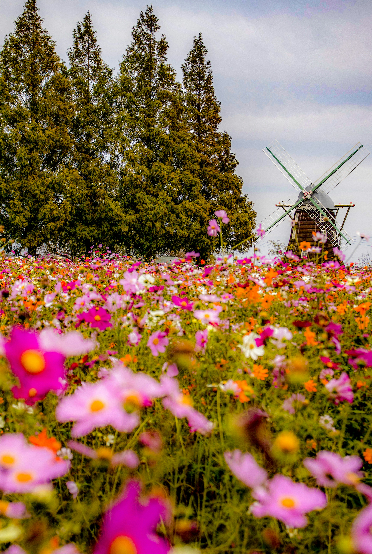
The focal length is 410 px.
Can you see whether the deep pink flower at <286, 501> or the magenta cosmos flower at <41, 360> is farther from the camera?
The magenta cosmos flower, by depth.

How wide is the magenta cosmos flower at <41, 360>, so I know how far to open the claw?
3.2 in, roughly.

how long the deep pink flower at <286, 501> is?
I'd put the deep pink flower at <286, 501> at 2.6 in.

